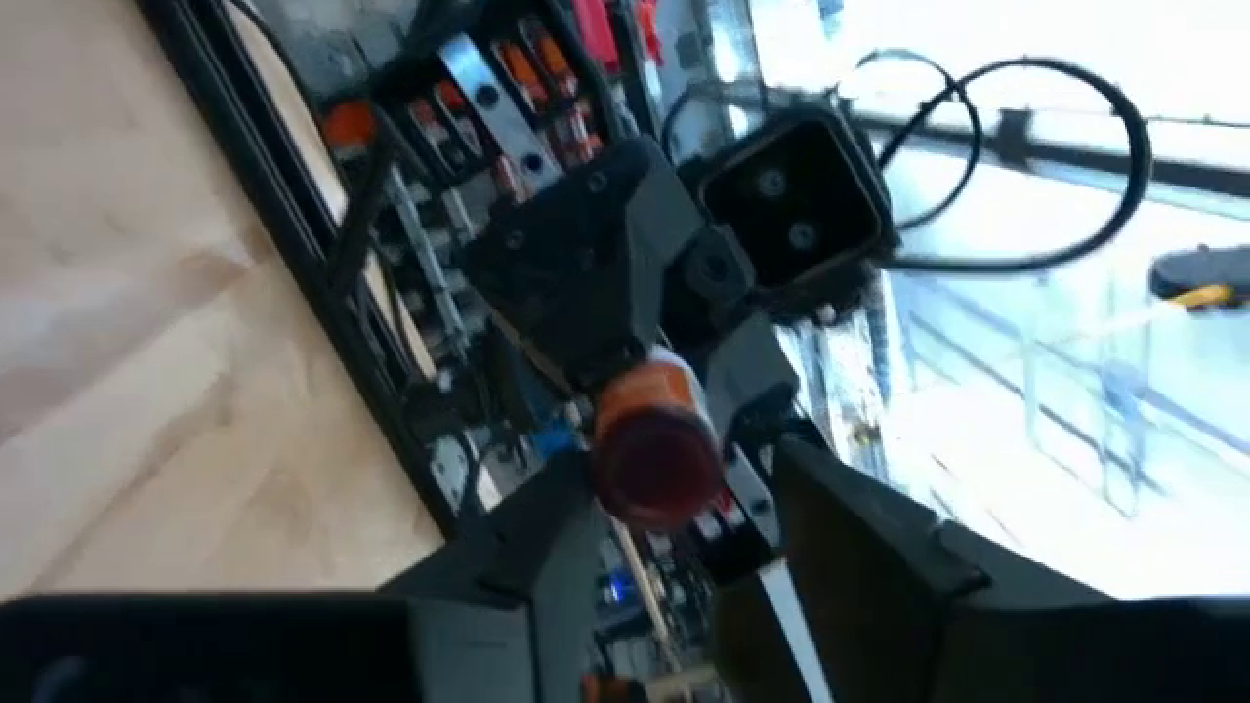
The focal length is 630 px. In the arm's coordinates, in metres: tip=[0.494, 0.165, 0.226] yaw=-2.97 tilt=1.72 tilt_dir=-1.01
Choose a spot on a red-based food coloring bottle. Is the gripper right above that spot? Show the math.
Red-based food coloring bottle: at (655, 448)
Spot straight below the gripper: left of the picture
Gap right in the picture ≈ -0.006 m (as if seen from straight overhead; perspective puts the point's pixel right of the landing spot)
Gap up in the picture ≈ -0.017 m
Picture right, in the arm's axes = (cos(yaw), sin(yaw)) = (cos(-2.97), sin(-2.97)) = (-0.985, -0.171)
Picture up, in the arm's axes = (-sin(yaw), cos(yaw)) = (0.171, -0.985)
Move = gap right × picture right + gap up × picture up = -0.006 × (-0.985, -0.171) + (-0.017) × (0.171, -0.985) = (0.003, 0.018) m
New position = tip + move = (0.494, 0.165) + (0.003, 0.018) = (0.497, 0.183) m
Length of the move = √(0.003² + 0.018²) = 0.018 m
Lined up (within 0.02 m)? 0.018 < 0.02, so yes
